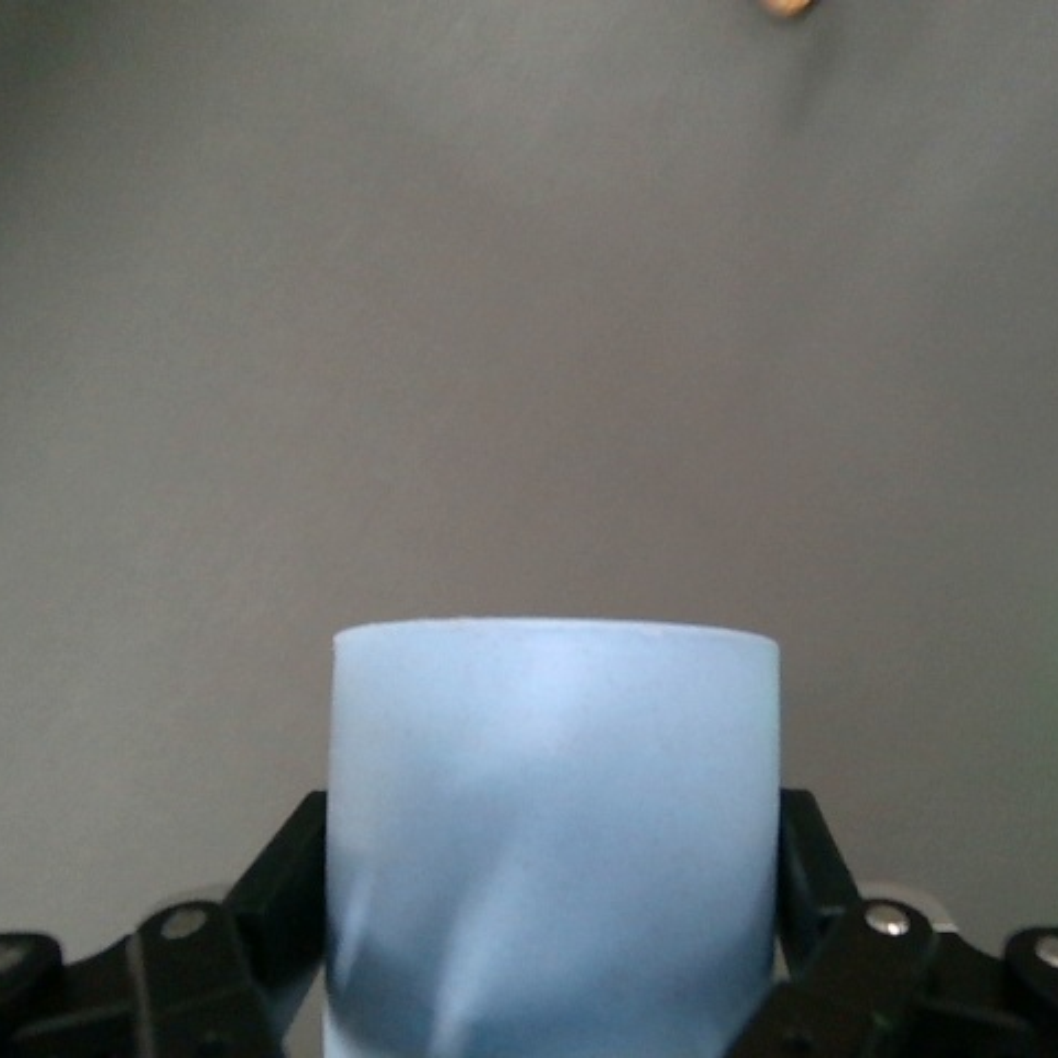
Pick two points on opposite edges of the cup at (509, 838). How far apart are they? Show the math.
Real span ≈ 6.9 cm
Opposite edges: (329, 838), (774, 838)
Apparent span = 774 − 329 = 445 px
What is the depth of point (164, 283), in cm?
48.8
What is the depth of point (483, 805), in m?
0.114
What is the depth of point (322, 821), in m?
0.141
